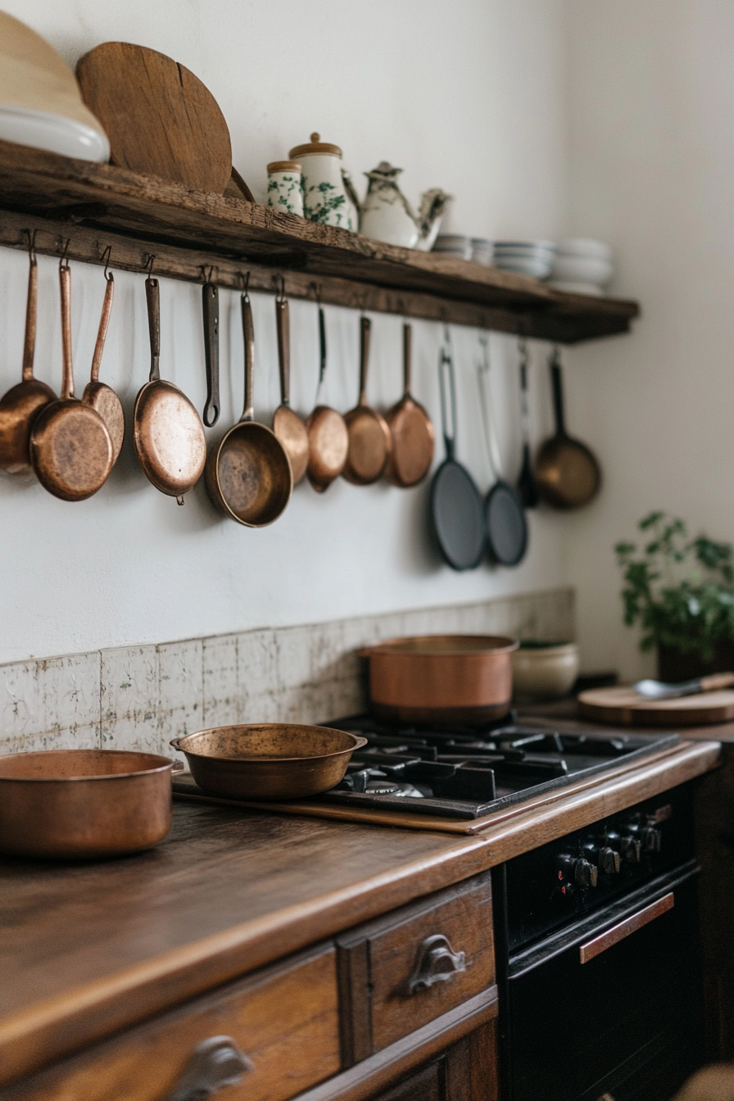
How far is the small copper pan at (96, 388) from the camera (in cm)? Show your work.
Endpoints: (104, 271), (119, 454)
Real size ≈ 28.6 cm
Size in pixels = √((119 - 104)² + (454 - 271)²) = 184 px
Focal length ≈ 1050 px
Depth = focal length · real size / size in pixels = 1050 · 28.6 / 184 = 163.2 cm
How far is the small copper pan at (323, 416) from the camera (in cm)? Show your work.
Endpoints: (322, 309), (322, 492)
Real size ≈ 36.0 cm
Size in pixels = 492 - 309 = 183 px
Depth = focal length · real size / size in pixels = 1050 · 36.0 / 183 = 206.6 cm
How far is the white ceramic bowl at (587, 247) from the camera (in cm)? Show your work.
Endpoints: (557, 244), (611, 251)
Real size ≈ 13.9 cm
Size in pixels = √((611 - 557)² + (251 - 244)²) = 54 px
Depth = focal length · real size / size in pixels = 1050 · 13.9 / 54 = 270.3 cm
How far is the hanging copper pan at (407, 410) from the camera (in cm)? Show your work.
Endpoints: (407, 324), (411, 486)
Real size ≈ 35.6 cm
Size in pixels = √((411 - 407)² + (486 - 324)²) = 162 px
Depth = focal length · real size / size in pixels = 1050 · 35.6 / 162 = 230.7 cm
